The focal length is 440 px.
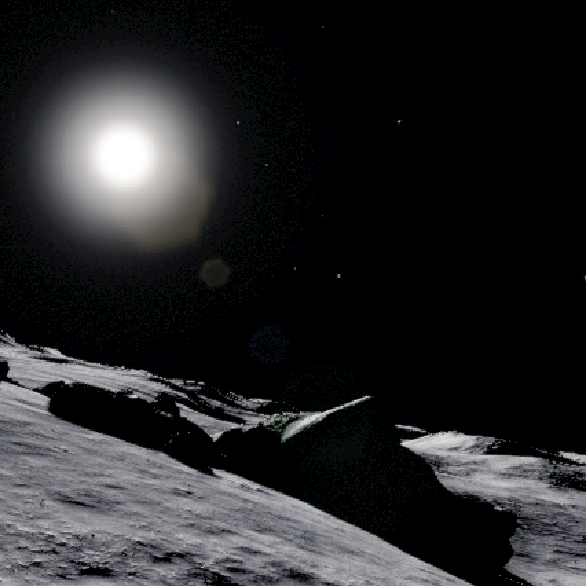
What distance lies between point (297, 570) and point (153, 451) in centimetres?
1163

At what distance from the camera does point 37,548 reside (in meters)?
6.37

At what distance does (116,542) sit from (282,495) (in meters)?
11.9

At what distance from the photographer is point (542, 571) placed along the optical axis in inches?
1579

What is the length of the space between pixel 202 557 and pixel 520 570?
4096cm

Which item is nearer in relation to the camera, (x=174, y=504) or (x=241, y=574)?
(x=241, y=574)

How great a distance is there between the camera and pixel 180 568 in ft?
23.7

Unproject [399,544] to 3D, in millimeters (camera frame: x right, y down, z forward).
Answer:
(3735, 9309, 16508)

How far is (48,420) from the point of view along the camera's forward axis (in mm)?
17589

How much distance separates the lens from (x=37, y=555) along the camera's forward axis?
20.3 feet

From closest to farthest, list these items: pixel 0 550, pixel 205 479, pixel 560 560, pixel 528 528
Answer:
1. pixel 0 550
2. pixel 205 479
3. pixel 560 560
4. pixel 528 528

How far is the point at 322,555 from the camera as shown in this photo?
35.2ft

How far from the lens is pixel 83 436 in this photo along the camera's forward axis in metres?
16.1

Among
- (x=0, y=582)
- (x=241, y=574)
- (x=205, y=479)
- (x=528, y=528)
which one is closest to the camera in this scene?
(x=0, y=582)

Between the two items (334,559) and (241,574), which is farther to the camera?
(334,559)

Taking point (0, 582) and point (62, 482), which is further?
point (62, 482)

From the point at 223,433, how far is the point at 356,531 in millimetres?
13173

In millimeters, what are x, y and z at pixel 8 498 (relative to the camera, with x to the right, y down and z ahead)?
(-5749, 4184, 8046)

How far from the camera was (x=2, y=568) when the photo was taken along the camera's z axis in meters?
5.52

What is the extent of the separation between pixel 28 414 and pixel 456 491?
61.0m

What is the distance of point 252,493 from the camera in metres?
15.8

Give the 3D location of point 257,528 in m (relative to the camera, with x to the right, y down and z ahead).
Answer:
(-0.99, 6.10, 11.05)

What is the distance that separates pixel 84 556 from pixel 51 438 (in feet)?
30.7
